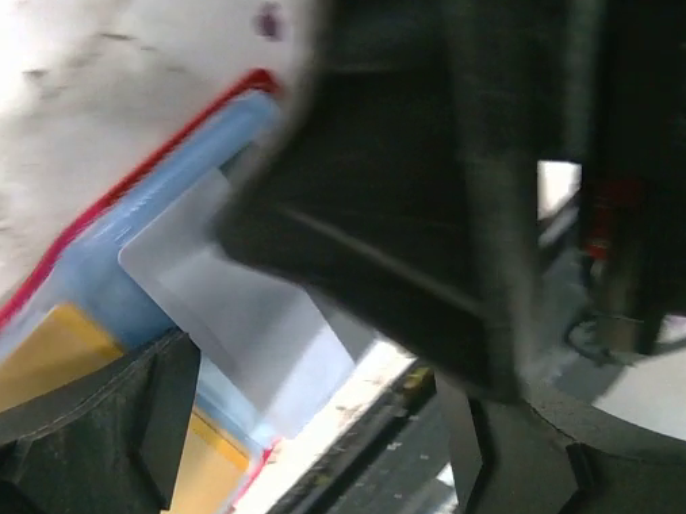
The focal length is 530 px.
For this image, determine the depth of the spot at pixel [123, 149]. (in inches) 5.3 inches
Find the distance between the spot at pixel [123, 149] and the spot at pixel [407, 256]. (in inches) 3.4 inches
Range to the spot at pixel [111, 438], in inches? 3.6 inches
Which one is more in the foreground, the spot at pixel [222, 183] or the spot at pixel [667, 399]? the spot at pixel [222, 183]
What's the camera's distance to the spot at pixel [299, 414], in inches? 6.9 inches
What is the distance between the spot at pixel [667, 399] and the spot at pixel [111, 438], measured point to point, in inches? 17.3 inches
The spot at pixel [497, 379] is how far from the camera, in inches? 3.4 inches
